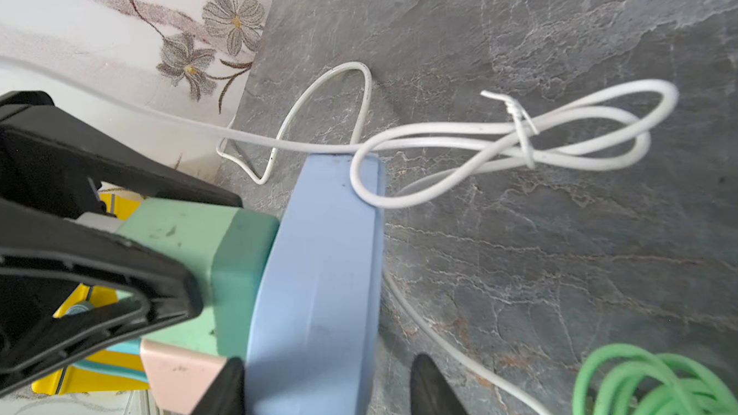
> Treating the image as a 2D array with row 0 at the bottom, is the green adapter at <197, 233> in a higher-numbered row than the pink adapter at <181, 376>?
yes
> If this image were displayed normally, would the pink adapter at <181, 376> show up on the right or left half?
left
